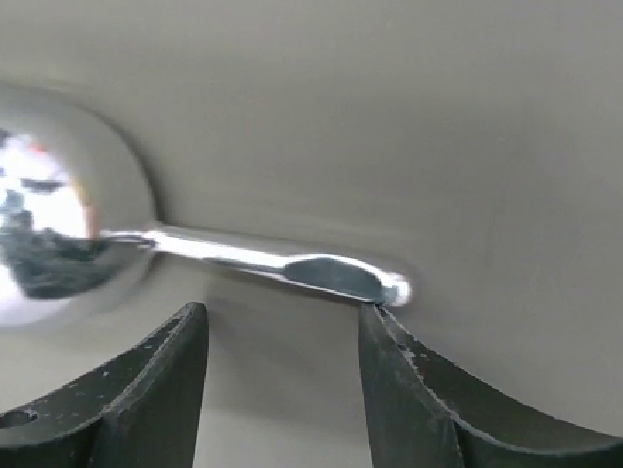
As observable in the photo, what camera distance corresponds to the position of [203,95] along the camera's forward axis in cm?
13.9

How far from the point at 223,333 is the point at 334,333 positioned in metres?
0.032

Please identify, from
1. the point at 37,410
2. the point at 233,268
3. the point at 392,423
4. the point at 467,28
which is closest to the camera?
the point at 37,410

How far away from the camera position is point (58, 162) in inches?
4.89

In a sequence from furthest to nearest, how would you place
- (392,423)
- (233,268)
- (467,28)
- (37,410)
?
(233,268) → (467,28) → (392,423) → (37,410)

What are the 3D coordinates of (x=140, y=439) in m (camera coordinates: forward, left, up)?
(0.084, 0.027, -0.032)

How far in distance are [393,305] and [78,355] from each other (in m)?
0.095

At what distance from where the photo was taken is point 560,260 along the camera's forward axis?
14.5 centimetres

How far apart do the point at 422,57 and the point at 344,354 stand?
0.082 m

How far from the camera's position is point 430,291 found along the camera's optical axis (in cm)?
15.0

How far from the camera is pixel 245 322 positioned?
0.156 meters

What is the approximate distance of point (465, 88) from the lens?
0.135m

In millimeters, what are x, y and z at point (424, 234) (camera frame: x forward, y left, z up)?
(145, -30, 0)

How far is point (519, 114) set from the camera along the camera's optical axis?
0.136m

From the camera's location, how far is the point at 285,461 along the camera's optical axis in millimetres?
168

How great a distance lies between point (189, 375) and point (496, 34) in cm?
10.6

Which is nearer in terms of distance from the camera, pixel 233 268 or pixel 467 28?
pixel 467 28

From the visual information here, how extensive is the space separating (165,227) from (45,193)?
0.106ft

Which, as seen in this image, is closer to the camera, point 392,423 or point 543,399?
point 392,423

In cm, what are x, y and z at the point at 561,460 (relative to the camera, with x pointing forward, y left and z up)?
(4.1, -1.9, -1.7)

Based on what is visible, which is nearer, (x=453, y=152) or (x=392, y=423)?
(x=392, y=423)

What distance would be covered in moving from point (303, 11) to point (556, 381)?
0.120 m

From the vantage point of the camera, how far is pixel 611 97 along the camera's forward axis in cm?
13.3
